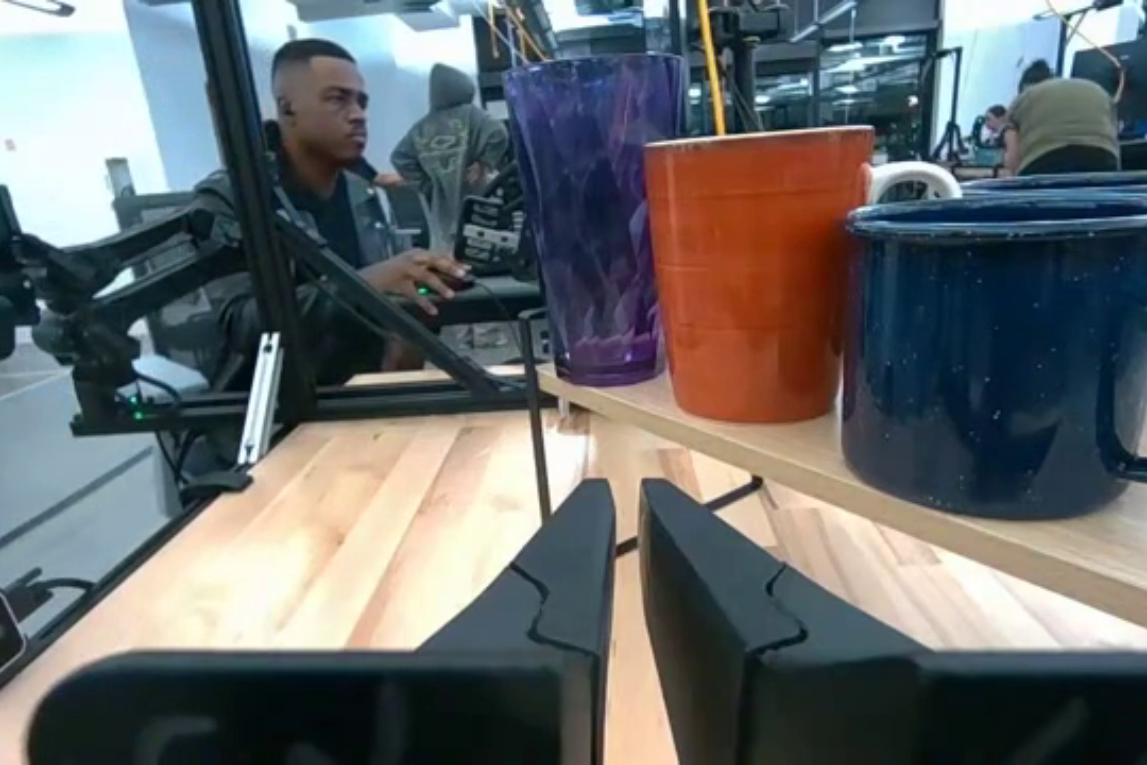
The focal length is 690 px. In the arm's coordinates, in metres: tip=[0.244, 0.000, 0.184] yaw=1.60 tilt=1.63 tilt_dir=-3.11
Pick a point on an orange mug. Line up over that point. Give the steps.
Orange mug: at (755, 266)
Spot straight below the gripper: below the picture
Offset right in the picture ≈ 0.061 m
Offset up in the picture ≈ 0.174 m
Picture right, in the arm's axes = (cos(yaw), sin(yaw)) = (cos(1.60), sin(1.60)) = (-0.029, 1.000)
Picture up, in the arm's axes = (-sin(yaw), cos(yaw)) = (-1.000, -0.029)
Move = offset right × picture right + offset up × picture up = 0.061 × (-0.029, 1.000) + 0.174 × (-1.000, -0.029) = (-0.176, 0.056) m
Goal = tip + move = (0.244, 0.000) + (-0.176, 0.056) = (0.068, 0.056) m
Distance to move = √((-0.176)² + 0.056²) = 0.185 m
Already lined up (within 0.02 m)? 0.185 ≥ 0.02, so no
